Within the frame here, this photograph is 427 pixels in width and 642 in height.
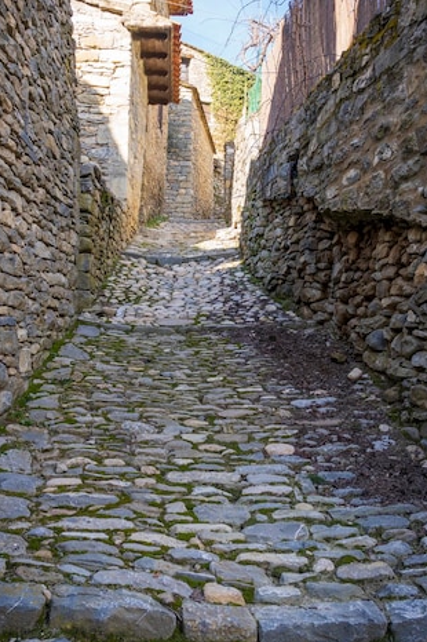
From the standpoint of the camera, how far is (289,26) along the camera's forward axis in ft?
22.0

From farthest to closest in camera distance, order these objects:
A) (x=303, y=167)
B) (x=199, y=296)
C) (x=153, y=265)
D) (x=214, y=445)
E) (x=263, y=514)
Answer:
(x=153, y=265), (x=199, y=296), (x=303, y=167), (x=214, y=445), (x=263, y=514)

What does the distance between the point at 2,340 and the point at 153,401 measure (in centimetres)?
126

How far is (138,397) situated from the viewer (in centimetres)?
433

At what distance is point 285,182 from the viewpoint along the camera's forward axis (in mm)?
6641

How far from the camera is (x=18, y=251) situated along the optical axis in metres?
3.83

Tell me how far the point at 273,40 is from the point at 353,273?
3947 millimetres

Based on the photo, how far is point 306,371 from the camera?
4829 mm

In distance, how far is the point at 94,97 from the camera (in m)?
9.00

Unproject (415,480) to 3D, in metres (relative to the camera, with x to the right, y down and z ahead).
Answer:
(1.10, 0.86, 3.20)

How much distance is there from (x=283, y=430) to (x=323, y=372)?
103 cm

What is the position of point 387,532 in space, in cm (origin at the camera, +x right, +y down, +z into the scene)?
(81, 98, 276)

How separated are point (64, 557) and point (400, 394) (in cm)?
245

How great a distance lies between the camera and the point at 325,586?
2.39 metres

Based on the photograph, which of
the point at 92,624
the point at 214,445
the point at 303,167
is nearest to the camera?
the point at 92,624

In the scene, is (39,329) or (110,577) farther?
(39,329)

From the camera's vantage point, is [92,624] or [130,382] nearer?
[92,624]

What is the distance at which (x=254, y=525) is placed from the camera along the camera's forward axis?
2.80 meters

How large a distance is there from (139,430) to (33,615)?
1.71m

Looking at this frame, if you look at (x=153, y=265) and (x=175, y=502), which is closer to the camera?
(x=175, y=502)

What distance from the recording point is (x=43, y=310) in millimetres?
4582

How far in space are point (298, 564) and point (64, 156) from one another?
4131 mm

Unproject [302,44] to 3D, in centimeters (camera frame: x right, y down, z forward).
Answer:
(101, -315, 636)
